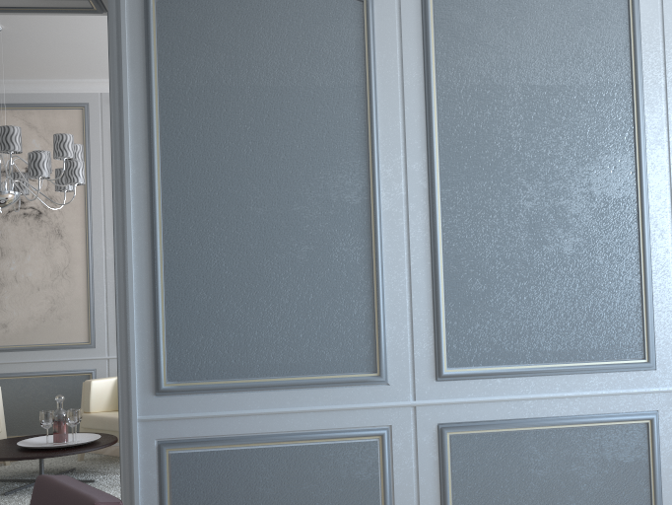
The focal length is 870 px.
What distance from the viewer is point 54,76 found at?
658cm

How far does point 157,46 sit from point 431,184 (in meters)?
1.10

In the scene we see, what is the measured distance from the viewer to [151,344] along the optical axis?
10.2 feet

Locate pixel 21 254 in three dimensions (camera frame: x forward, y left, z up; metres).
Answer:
(6.66, 2.33, -0.02)

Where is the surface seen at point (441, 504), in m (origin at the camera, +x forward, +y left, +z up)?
(3.16, -0.39, -0.92)

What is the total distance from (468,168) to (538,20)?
24.8 inches

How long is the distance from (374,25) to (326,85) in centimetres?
29

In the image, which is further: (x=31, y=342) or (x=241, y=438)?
(x=31, y=342)

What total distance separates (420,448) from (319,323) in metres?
0.59

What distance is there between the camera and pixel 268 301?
10.3 ft

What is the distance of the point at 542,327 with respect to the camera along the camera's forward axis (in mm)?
3219

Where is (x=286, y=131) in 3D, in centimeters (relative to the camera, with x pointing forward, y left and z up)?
(319, 18, 44)

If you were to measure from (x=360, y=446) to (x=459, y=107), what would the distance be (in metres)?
1.30

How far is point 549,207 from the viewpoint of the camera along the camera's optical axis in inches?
128

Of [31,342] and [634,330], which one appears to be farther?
[31,342]

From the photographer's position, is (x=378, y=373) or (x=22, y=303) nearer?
(x=378, y=373)

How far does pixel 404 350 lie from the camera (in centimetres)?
318

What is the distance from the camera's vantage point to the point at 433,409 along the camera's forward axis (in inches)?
125

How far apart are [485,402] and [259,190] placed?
1132mm

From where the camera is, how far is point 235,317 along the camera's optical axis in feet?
10.3

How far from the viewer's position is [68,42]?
5.75 meters
